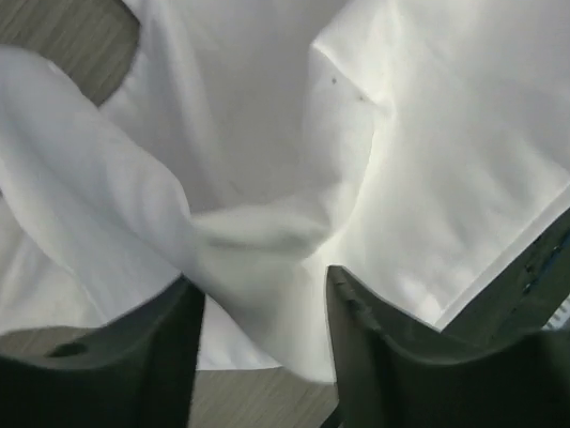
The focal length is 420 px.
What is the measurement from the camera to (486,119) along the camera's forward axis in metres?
0.360

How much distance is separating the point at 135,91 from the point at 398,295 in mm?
272

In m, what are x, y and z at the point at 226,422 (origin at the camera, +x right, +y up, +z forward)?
(-0.053, -0.188, 0.374)

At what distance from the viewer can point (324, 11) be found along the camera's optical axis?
1.020ft

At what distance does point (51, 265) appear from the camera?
0.979 ft

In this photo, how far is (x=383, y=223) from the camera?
0.353 metres

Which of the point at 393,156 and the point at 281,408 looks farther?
the point at 281,408

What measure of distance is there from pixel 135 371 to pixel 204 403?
33.1 centimetres

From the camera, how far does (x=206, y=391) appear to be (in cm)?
36.4

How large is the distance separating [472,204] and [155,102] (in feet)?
0.910

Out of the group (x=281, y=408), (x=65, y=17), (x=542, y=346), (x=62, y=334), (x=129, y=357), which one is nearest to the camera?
(x=542, y=346)

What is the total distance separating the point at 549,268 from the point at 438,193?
0.169 metres

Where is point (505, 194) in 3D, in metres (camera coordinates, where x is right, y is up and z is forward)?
(0.197, 0.018, 0.375)

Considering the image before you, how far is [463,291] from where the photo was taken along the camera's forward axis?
388 millimetres

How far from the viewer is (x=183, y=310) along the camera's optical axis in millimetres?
106

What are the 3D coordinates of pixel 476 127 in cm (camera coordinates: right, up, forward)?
(16.3, 7.3, 35.9)

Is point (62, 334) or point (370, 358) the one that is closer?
point (370, 358)

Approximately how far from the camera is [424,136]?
34.6 centimetres

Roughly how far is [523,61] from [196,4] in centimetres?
27.3

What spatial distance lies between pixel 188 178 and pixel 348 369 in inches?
9.43

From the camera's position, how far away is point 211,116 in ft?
1.037

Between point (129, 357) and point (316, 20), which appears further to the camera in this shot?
point (316, 20)

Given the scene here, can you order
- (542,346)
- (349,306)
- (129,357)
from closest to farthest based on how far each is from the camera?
(542,346), (129,357), (349,306)
